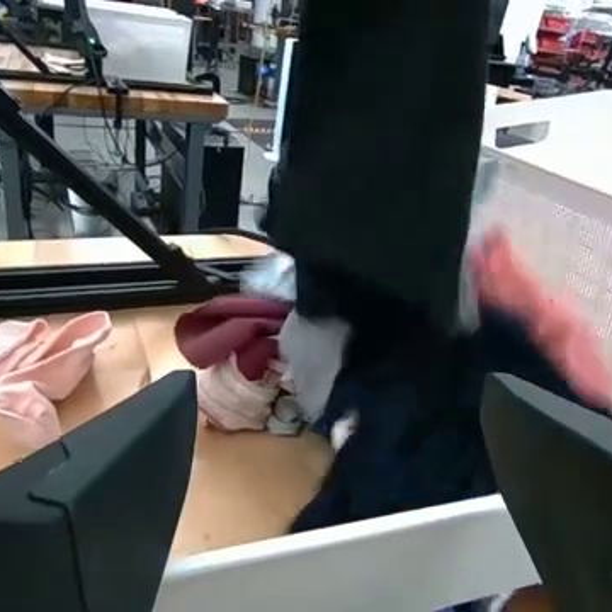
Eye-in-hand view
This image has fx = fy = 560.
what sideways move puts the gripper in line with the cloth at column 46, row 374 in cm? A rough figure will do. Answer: 19 left
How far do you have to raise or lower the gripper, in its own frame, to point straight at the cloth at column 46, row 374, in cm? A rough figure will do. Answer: 13 down
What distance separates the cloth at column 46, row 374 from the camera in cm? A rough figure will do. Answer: 41
